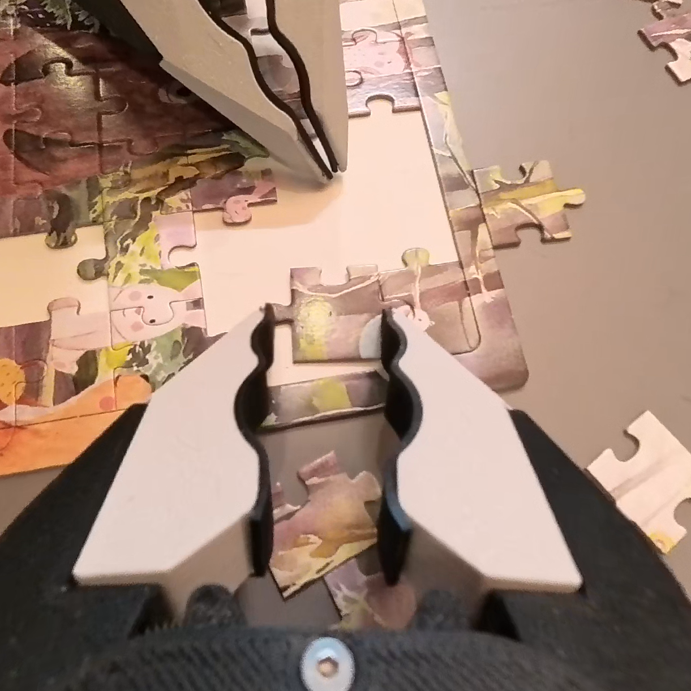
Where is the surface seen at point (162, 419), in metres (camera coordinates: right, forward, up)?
(-0.036, 0.088, -0.015)

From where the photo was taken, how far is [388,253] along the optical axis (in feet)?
0.555

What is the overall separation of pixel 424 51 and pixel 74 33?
144 mm

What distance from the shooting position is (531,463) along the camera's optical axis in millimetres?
81

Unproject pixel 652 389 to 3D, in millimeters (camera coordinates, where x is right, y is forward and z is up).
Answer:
(106, 162, -15)

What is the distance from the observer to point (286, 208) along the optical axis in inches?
6.73

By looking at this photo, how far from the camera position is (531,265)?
17.3 cm

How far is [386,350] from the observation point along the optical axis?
0.423 feet

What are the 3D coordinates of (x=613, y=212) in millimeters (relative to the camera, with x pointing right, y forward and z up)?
(103, 181, 51)

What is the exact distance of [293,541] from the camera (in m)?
0.139

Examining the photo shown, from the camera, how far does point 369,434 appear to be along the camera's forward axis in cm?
15.1

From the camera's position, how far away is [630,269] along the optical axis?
0.574 feet

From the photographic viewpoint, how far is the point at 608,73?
0.200 m
